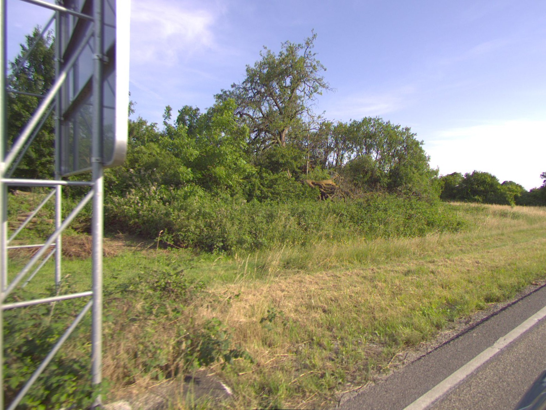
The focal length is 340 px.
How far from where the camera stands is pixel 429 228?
1519 centimetres

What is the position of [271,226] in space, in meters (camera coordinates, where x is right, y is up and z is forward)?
(-0.04, -0.65, 10.63)

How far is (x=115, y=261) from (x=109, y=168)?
392 inches

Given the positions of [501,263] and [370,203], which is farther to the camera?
[370,203]

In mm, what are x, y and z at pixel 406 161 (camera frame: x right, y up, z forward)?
(12033, 3775, 30170)

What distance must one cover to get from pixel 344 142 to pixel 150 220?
26.6 metres

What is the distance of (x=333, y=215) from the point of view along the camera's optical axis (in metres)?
13.4

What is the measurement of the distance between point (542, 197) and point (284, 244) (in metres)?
76.7

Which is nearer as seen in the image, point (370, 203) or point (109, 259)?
point (109, 259)

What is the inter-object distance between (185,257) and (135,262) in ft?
4.08

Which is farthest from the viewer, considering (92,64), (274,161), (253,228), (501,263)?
(274,161)

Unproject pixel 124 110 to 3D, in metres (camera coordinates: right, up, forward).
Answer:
(-0.87, 0.53, 2.01)

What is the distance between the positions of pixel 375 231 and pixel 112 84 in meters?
12.2

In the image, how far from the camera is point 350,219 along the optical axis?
45.4 ft

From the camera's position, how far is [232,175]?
629 inches

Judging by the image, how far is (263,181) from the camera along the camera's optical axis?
61.6ft

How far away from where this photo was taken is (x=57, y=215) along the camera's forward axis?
45.7ft

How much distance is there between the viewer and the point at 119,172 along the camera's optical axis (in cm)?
1683

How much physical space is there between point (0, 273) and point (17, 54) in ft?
23.4

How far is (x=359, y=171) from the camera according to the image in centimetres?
3425

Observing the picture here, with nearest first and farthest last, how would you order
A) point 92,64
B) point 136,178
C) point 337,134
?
point 92,64 → point 136,178 → point 337,134

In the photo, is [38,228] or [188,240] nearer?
[188,240]

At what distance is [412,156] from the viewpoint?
31.6 meters
